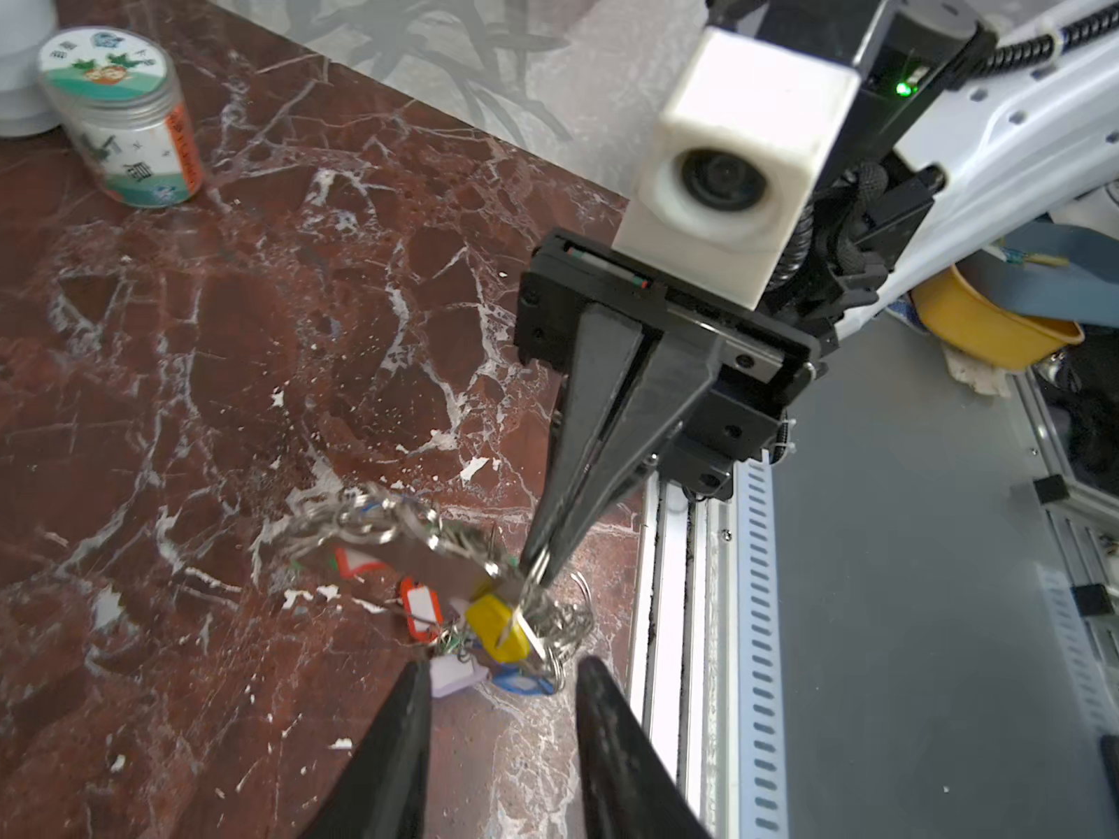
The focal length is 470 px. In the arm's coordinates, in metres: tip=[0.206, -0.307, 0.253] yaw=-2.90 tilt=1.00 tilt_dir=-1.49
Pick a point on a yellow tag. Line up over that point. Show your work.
Yellow tag: pixel (487, 616)
Spot straight below the gripper: (404, 702)
Gap right in the image ~ 0.005 m
Gap up in the image ~ 0.018 m
Image right, in the arm's axes = (cos(yaw), sin(yaw)) = (cos(-2.90), sin(-2.90)) = (-0.971, -0.239)
Image up, in the arm's axes = (-sin(yaw), cos(yaw)) = (0.239, -0.971)
Move = gap right * image right + gap up * image up = 0.005 * (-0.971, -0.239) + 0.018 * (0.239, -0.971) = (-0.001, -0.019) m
Target = tip + move = (0.206, -0.307) + (-0.001, -0.019) = (0.205, -0.326) m
Length of the move = sqrt((-0.001)**2 + (-0.019)**2) = 0.019 m
Lined up before moving (within 0.02 m)? 0.019 < 0.02, so yes
